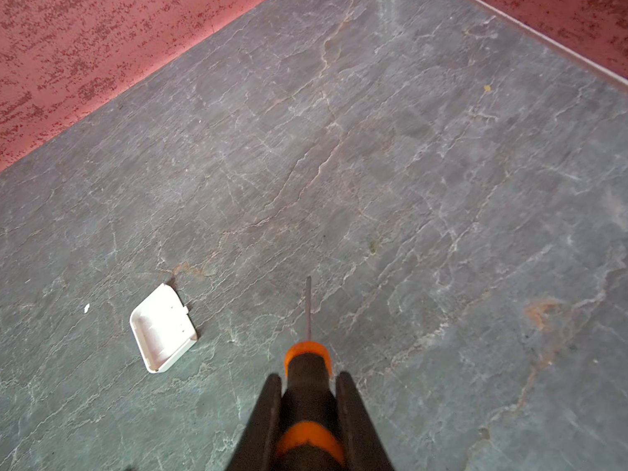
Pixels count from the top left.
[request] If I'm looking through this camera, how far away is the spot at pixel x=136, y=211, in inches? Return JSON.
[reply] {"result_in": 11.1}
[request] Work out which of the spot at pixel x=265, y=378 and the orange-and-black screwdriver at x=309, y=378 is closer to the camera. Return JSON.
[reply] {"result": "orange-and-black screwdriver at x=309, y=378"}
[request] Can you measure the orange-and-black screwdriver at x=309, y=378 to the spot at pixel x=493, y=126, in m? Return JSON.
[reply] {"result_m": 0.224}
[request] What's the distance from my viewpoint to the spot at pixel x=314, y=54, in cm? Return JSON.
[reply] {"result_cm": 30.4}
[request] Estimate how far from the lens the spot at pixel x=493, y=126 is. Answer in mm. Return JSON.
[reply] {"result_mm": 218}
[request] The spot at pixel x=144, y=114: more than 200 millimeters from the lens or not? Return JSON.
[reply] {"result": true}
